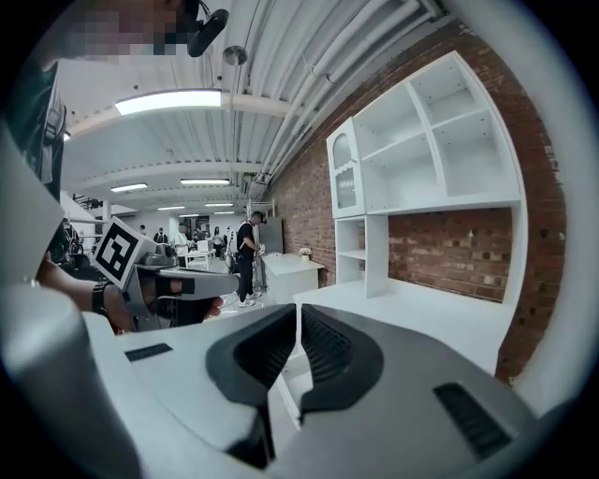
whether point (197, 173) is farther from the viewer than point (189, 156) Yes
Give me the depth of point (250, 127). Roughly 1.90 meters
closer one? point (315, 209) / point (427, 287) Point (427, 287)
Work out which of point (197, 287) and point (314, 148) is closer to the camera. Point (197, 287)
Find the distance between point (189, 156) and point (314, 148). Roughly 2.72 meters
